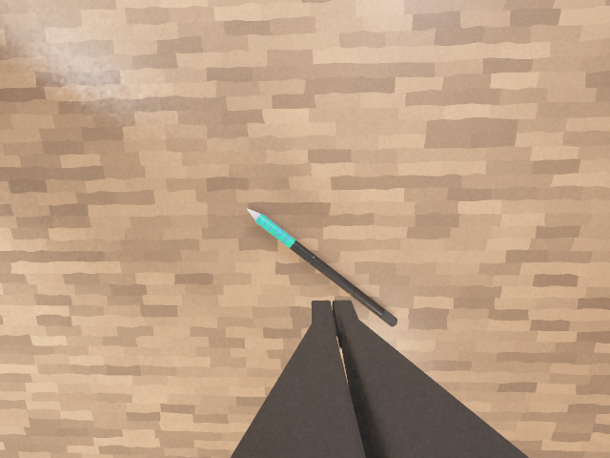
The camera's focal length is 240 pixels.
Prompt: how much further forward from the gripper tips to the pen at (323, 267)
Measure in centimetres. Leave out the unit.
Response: 5.9

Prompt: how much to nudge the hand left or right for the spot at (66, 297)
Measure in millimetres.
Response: left: 212

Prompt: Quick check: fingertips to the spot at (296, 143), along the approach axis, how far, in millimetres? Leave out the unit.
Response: 63

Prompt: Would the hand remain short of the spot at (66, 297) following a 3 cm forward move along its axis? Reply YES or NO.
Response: YES.

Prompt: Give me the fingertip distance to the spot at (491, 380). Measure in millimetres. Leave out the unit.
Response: 180

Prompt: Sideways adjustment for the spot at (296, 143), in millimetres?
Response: left: 20

